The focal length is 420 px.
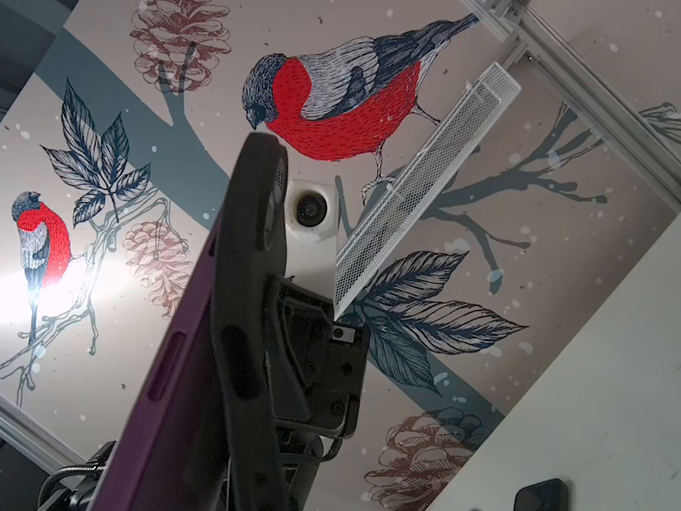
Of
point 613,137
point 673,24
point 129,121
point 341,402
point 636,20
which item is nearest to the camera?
point 341,402

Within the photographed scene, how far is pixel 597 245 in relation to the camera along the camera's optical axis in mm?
703

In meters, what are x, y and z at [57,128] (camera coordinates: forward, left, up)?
(0.744, 0.470, 0.194)

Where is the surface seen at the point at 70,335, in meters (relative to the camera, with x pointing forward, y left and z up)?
(0.762, 0.477, -0.136)

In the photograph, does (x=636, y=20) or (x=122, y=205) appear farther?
(x=122, y=205)

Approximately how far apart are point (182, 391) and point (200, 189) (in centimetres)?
68.6

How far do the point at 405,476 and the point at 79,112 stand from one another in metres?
0.82

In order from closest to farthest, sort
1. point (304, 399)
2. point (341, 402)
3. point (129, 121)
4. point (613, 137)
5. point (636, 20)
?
point (304, 399) < point (341, 402) < point (636, 20) < point (613, 137) < point (129, 121)

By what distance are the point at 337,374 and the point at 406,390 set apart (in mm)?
539

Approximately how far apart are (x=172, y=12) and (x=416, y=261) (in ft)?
1.80

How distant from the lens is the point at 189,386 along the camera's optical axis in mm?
99

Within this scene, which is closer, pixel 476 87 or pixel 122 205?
pixel 476 87

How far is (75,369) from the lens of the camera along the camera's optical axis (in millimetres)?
765

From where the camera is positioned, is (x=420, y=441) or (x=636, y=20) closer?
(x=636, y=20)

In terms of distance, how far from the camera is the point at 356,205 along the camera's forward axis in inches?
28.50

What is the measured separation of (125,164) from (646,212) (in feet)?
2.89

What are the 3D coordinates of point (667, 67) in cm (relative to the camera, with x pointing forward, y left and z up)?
(54.8, -42.7, 22.8)

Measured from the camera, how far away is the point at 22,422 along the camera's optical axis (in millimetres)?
763

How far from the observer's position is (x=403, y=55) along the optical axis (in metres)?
0.70

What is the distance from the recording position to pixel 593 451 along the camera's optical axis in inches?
18.25

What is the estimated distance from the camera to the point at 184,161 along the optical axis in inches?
29.05

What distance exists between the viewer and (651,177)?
678 mm

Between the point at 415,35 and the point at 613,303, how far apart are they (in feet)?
1.64
